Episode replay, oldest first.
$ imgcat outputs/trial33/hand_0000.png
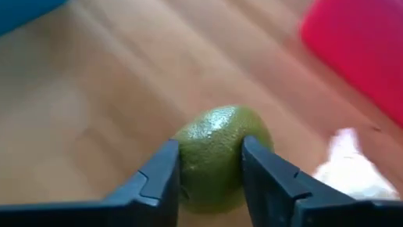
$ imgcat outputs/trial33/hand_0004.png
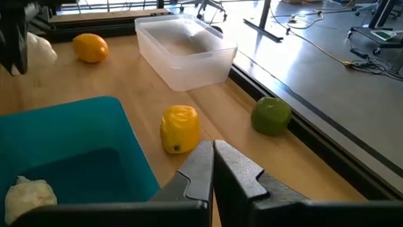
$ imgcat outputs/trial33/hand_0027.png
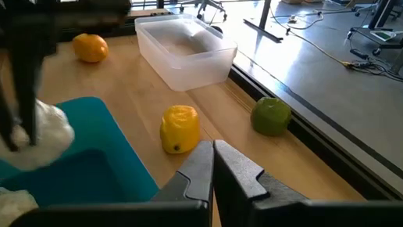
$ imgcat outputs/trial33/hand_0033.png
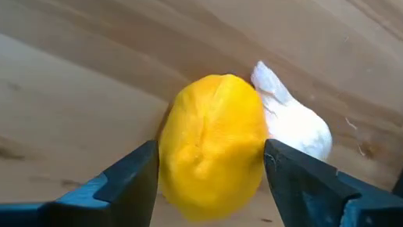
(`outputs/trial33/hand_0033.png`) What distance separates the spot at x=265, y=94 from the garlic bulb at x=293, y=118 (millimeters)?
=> 19
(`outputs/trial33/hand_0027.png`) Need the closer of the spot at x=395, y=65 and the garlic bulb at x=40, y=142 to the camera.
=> garlic bulb at x=40, y=142
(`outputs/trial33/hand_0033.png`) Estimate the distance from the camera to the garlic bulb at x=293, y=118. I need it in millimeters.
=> 130
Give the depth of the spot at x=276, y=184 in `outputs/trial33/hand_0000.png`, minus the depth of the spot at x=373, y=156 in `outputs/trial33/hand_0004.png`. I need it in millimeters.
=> -1549
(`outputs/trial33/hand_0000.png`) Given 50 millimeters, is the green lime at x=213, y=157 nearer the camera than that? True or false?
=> false
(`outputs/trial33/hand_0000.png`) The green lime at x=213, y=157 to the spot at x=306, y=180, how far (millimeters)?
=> 38
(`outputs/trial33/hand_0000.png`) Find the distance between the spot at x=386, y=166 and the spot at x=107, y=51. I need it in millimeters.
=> 195
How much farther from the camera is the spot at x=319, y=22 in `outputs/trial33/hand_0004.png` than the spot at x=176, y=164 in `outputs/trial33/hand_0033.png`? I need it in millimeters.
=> 3674
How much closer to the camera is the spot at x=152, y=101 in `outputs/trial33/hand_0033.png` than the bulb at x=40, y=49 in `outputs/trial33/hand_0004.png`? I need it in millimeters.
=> 197
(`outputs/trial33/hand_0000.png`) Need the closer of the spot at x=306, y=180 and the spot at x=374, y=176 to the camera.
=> spot at x=306, y=180
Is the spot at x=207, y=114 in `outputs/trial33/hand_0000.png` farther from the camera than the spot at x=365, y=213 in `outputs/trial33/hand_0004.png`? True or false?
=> true
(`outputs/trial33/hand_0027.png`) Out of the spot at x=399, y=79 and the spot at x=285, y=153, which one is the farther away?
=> spot at x=399, y=79
